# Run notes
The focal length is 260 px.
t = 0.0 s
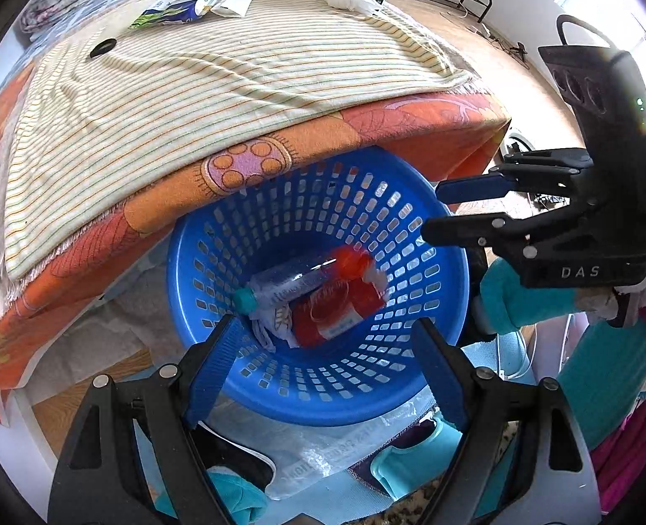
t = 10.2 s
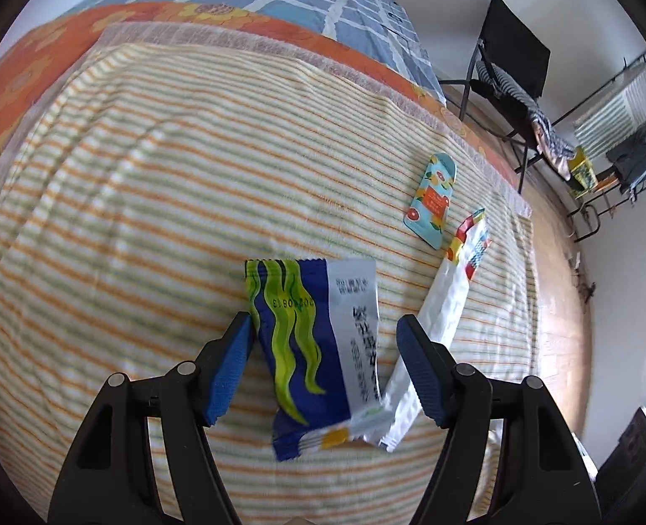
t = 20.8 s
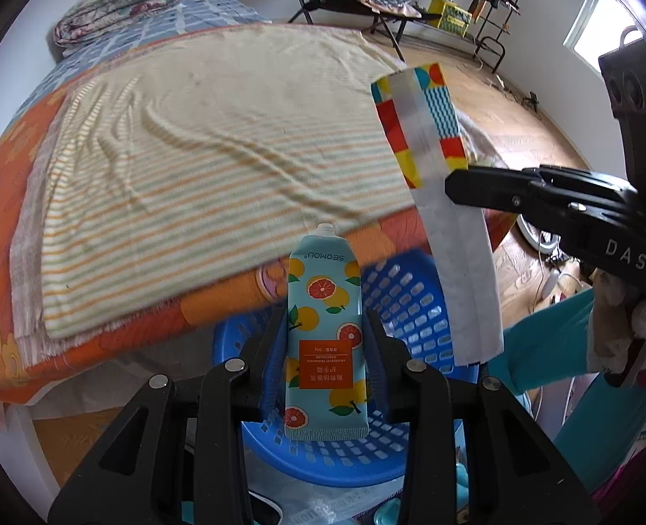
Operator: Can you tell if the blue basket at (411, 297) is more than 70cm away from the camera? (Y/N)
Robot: N.
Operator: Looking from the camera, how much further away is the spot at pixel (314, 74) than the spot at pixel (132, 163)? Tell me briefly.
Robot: 11cm.
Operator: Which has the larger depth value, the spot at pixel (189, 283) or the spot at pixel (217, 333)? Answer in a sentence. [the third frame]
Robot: The spot at pixel (217, 333), it's more distant.
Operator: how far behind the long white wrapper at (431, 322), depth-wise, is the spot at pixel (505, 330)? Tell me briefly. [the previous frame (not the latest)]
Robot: About 6cm.
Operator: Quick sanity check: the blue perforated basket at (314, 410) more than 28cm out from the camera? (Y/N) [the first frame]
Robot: N.
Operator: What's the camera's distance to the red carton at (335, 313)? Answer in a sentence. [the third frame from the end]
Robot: I'd say 34cm.
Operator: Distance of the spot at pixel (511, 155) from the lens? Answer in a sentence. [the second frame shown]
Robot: I'd estimate 129cm.
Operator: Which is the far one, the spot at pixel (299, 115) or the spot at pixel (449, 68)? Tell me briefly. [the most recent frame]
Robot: The spot at pixel (449, 68), by depth.
